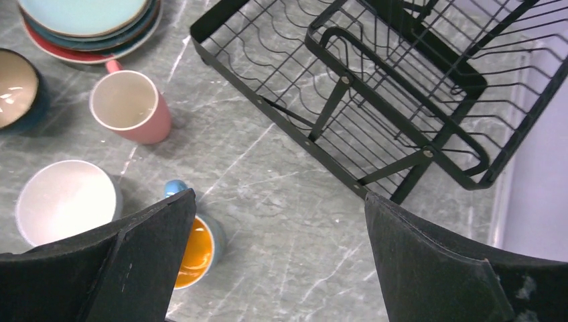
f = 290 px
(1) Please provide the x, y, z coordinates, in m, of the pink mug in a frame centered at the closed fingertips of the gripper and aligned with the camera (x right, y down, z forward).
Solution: [-0.228, -0.101, 0.266]
